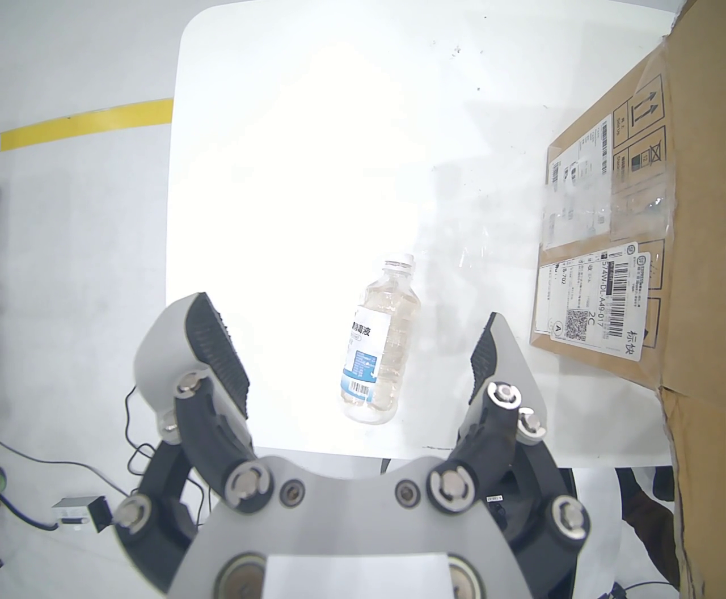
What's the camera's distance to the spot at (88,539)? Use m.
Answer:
1.027 m
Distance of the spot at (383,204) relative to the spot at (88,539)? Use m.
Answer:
1.795 m
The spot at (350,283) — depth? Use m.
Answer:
0.340 m
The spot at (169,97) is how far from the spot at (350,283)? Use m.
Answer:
1.253 m
